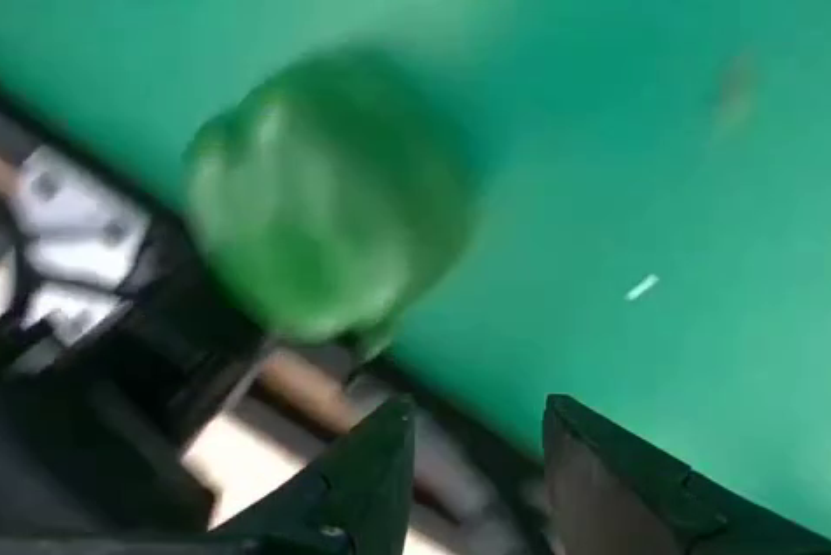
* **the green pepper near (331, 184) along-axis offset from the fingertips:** 84 millimeters
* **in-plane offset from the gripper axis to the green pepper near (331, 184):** Left by 35 millimeters / up by 35 millimeters
